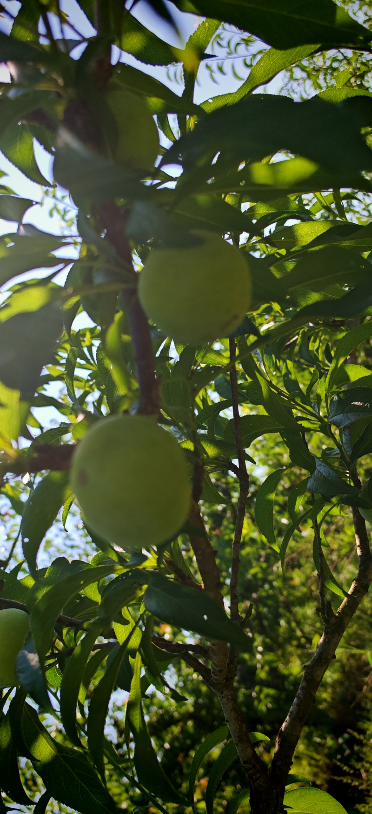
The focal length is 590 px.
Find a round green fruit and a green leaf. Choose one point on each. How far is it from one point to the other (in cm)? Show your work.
Round green fruit: pixel (132, 482), depth: about 21.1 cm
Green leaf: pixel (146, 745), depth: about 32.3 cm
Offset in the image plane: about 16.0 cm
Depth offset = 32.3 - 21.1 = 11.2 cm
Distance = sqrt(offset in the image plane^2 + depth offset^2) = sqrt(16.0^2 + 11.2^2) = 19.5 cm
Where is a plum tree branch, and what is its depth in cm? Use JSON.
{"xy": [241, 503], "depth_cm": 35.1}
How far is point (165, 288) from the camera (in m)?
0.214
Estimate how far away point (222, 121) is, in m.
0.205
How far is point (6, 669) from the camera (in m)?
0.356
